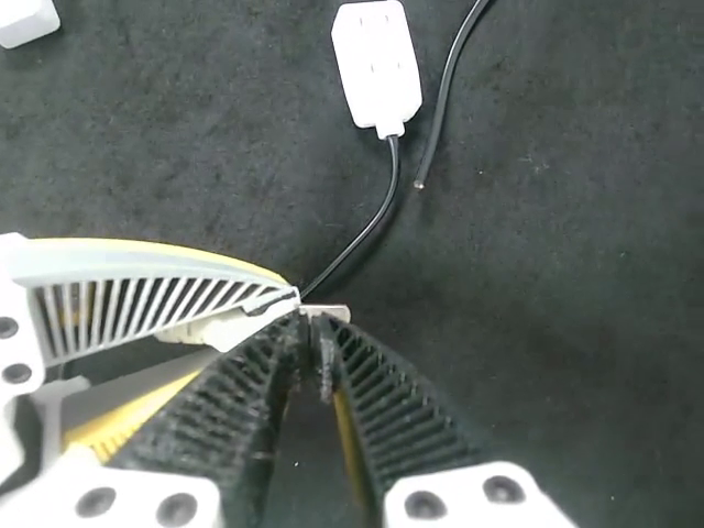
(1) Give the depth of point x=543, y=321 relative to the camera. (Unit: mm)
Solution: That's 225 mm.
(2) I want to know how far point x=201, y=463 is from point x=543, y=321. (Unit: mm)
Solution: Roughly 183 mm in a straight line.
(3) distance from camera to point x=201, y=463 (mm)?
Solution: 81 mm.
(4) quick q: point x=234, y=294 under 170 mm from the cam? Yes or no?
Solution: yes
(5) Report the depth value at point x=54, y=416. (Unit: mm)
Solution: It's roughly 122 mm from the lens.
